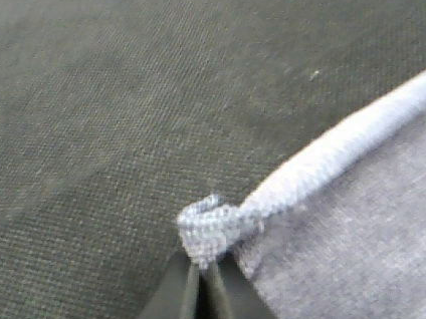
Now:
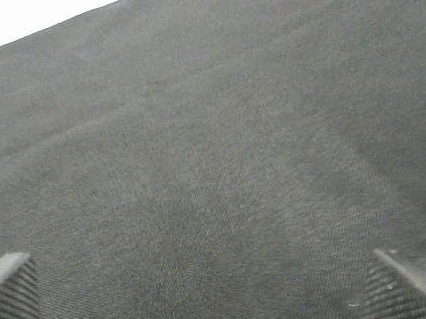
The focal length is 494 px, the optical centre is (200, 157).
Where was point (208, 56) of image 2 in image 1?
out of view
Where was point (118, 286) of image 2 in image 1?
out of view
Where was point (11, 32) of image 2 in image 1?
out of view
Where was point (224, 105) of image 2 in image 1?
out of view
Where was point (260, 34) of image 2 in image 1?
out of view
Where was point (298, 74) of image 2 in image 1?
out of view
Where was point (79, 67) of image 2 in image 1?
out of view
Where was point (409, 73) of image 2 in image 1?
out of view
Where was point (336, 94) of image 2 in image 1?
out of view
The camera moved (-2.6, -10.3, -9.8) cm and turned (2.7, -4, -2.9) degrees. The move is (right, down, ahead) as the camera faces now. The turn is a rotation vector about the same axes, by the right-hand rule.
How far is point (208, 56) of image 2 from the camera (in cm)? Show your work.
In image 1: out of view, so can't triangulate
Depth by eye ≈ 52.0 cm
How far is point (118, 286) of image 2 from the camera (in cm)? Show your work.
In image 1: out of view, so can't triangulate
Depth by eye ≈ 33.2 cm
